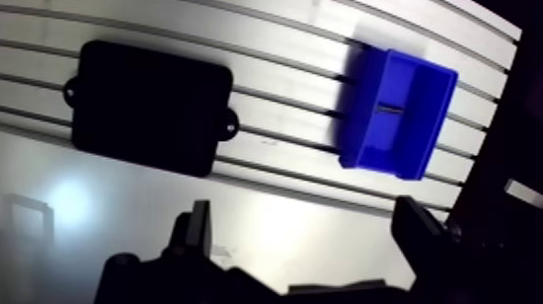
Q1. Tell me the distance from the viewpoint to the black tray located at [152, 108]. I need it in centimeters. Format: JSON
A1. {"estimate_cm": 46.8}

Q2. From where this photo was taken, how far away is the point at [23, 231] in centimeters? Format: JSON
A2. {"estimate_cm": 52.3}

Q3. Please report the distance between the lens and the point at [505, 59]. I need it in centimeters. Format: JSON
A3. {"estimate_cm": 49.5}

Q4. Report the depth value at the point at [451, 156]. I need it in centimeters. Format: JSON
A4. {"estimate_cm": 55.0}

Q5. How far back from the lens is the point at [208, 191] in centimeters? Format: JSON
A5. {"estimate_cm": 52.7}

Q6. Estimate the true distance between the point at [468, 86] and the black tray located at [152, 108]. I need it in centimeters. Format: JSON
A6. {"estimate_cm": 45.7}

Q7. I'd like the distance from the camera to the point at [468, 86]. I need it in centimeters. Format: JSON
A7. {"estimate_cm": 51.4}

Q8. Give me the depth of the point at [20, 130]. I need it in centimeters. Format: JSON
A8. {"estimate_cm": 46.7}

